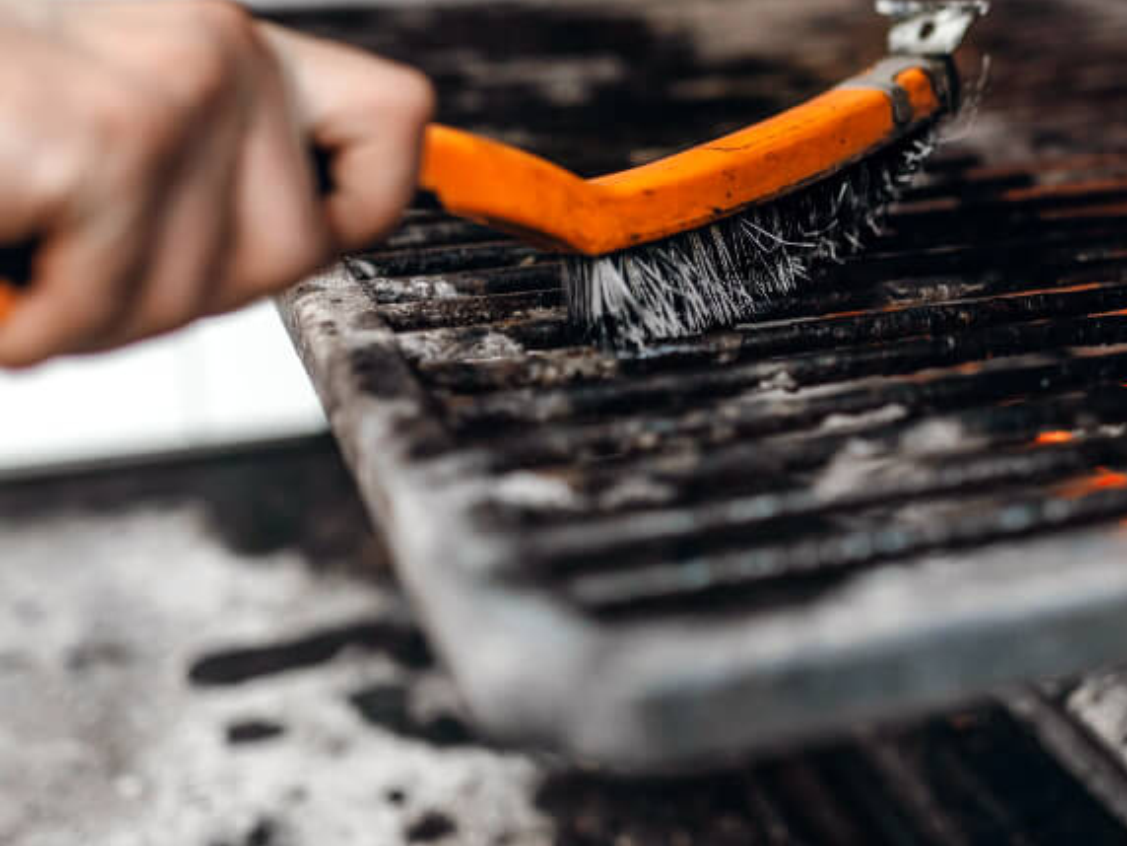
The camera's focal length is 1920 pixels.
**Question:** Give me the range from the camera to the orange brush handle at pixel (680, 174). Use a full sentence.
**Answer:** From the lens, the orange brush handle at pixel (680, 174) is about 0.638 meters away.

**Question:** Would the orange brush handle at pixel (680, 174) go between two walls 0.06 meters apart? Return a boolean.
**Answer:** True

**Question:** Give the depth of the grill brush at pixel (722, 192) relative to the camera. Use a full sentence.
**Answer:** The camera is separated from the grill brush at pixel (722, 192) by 0.649 meters.

